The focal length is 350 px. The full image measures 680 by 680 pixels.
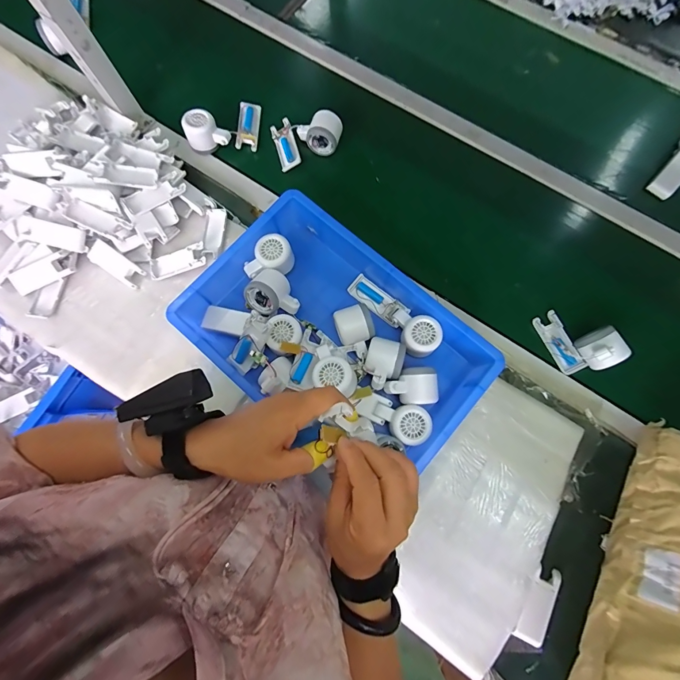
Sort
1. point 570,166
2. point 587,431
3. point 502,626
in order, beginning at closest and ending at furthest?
1. point 502,626
2. point 587,431
3. point 570,166

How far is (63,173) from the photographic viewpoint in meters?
0.587

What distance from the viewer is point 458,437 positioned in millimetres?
556

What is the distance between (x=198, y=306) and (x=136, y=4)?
0.723 meters

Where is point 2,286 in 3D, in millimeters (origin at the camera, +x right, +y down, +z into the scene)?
(-574, -91, 600)

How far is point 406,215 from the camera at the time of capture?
0.826 meters

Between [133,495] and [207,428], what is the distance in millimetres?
70

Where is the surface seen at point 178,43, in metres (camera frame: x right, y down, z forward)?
(-0.339, -0.623, 0.742)

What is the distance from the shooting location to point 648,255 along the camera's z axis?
64.6 cm

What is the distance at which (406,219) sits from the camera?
2.721 feet

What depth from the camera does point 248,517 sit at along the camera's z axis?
299 mm

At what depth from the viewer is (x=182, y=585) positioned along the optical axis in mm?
218

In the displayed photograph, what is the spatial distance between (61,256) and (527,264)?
2.940ft

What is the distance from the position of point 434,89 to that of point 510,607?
0.956 meters

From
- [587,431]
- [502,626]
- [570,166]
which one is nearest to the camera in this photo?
[502,626]

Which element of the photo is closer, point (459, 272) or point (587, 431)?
point (587, 431)

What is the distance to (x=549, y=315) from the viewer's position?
1.961 ft

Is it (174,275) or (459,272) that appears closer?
(174,275)

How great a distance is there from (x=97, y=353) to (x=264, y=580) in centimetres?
51.2

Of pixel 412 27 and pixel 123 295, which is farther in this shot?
pixel 412 27

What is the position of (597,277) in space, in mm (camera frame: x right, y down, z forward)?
(506, -122, 692)

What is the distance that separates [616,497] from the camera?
0.526m

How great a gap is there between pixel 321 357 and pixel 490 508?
33.7 cm
